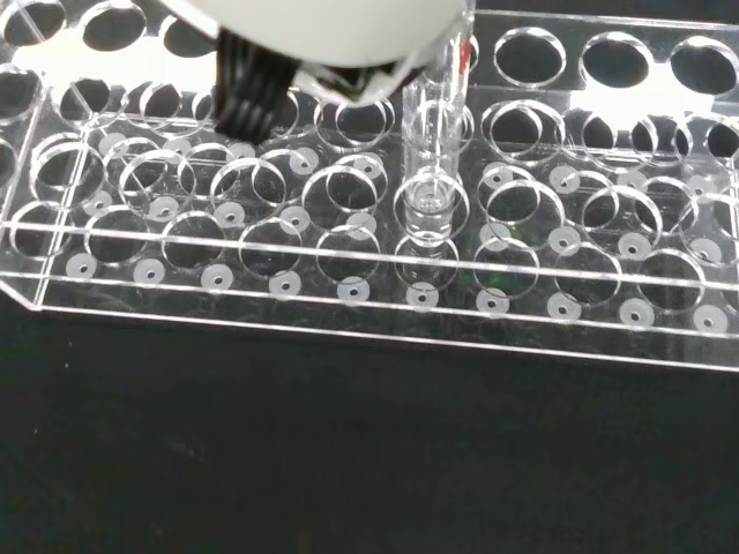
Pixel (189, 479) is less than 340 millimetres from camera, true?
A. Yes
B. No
A.
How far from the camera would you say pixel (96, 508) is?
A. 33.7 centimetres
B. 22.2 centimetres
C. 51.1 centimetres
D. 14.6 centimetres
B.
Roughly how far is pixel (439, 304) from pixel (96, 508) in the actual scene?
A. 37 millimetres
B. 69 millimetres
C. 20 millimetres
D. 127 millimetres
D.
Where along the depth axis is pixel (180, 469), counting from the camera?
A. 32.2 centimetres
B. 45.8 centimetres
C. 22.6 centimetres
C.
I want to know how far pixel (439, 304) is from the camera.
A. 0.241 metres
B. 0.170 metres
A.
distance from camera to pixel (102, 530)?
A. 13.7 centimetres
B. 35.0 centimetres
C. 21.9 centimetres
C.
